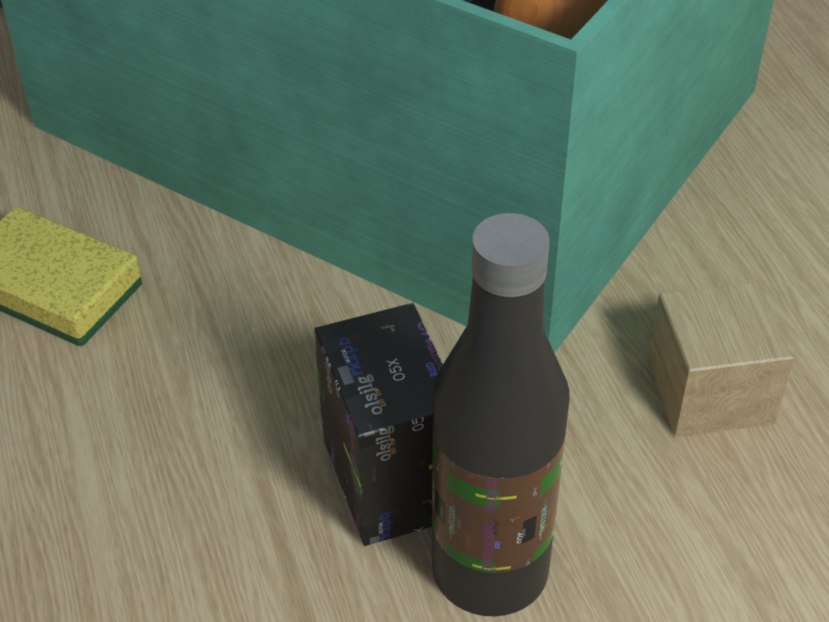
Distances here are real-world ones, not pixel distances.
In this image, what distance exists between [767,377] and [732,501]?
6.8 centimetres

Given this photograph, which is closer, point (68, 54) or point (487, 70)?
point (487, 70)

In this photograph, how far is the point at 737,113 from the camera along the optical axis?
96.5 centimetres

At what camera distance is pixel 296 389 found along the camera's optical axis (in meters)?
0.797

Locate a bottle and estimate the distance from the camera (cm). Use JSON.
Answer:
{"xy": [499, 430], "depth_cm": 59.2}

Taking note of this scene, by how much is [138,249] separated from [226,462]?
0.180 meters

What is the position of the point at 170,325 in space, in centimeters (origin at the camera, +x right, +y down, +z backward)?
(-14.5, 0.9, -83.2)

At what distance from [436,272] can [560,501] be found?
15.6cm

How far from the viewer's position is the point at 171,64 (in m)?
0.828

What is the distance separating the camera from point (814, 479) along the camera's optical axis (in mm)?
753

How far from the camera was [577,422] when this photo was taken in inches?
30.72

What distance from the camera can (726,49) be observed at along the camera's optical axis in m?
0.875

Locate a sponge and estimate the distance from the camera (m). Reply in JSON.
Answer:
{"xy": [61, 276], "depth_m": 0.825}

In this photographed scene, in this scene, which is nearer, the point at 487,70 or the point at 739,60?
the point at 487,70

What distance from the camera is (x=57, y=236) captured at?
0.849 m

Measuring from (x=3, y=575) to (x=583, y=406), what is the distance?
12.73 inches

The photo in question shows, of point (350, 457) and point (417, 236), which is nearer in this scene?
point (350, 457)

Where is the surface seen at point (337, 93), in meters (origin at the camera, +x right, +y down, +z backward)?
(-0.042, -0.118, -0.762)

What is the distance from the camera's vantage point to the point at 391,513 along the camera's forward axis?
2.332 ft
